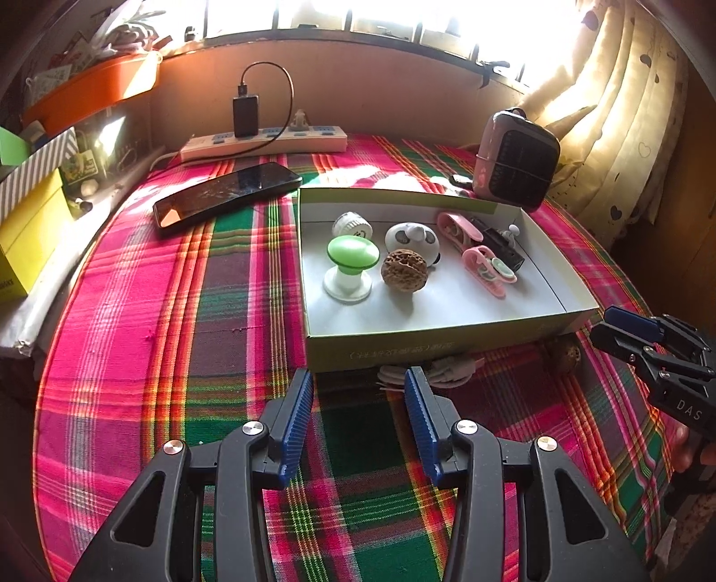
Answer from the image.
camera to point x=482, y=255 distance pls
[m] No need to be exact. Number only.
0.21

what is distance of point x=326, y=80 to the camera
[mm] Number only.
398

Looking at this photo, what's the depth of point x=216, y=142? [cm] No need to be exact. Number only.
31

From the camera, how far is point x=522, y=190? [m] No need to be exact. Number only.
0.30

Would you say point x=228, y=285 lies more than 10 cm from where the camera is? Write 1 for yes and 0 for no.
1

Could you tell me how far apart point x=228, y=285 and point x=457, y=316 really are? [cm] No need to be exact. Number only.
16

